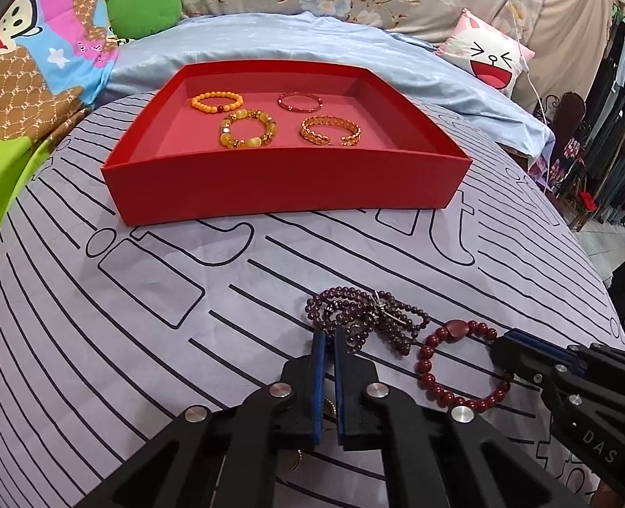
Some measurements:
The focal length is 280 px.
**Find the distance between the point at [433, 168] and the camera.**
~16.4 cm

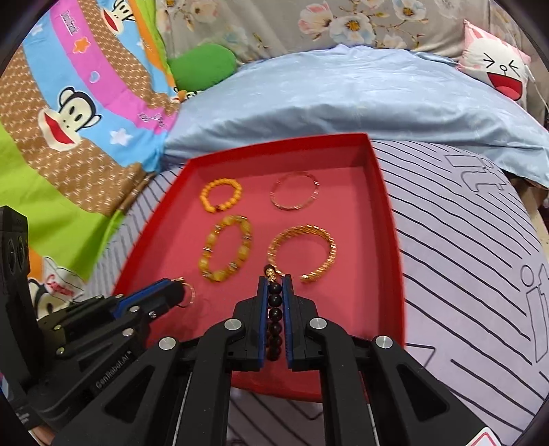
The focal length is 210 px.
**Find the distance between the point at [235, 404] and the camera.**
~12.0 cm

